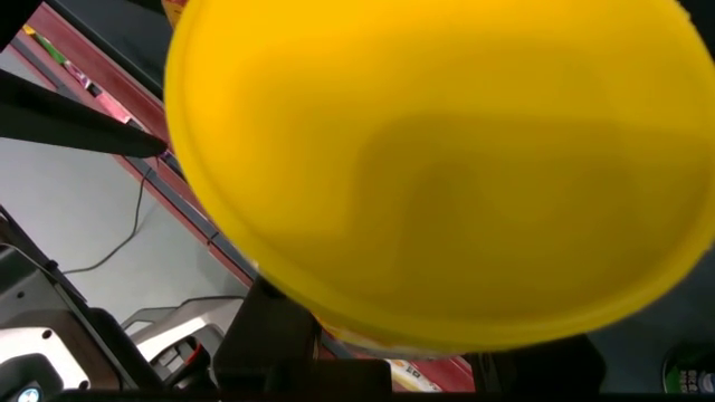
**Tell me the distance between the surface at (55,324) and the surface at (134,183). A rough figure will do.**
99 cm.

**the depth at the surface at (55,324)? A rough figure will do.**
33 cm.

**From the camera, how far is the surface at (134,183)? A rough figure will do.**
119 cm.

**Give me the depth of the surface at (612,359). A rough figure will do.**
24 cm.

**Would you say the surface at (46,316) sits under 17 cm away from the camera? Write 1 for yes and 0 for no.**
0

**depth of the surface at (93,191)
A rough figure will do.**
119 cm.

